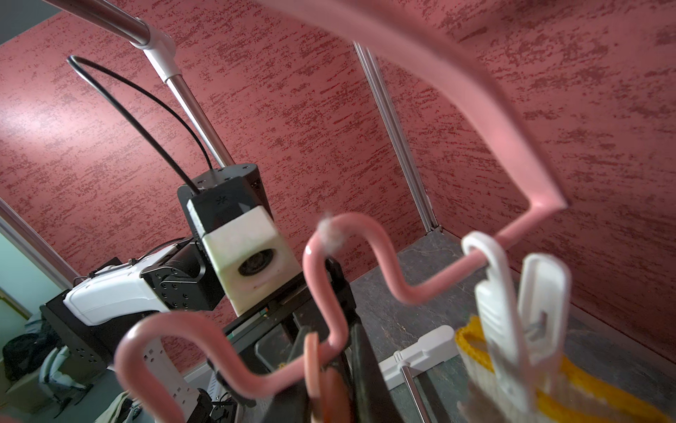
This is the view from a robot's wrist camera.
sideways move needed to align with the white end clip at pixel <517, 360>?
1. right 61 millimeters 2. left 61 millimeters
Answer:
1
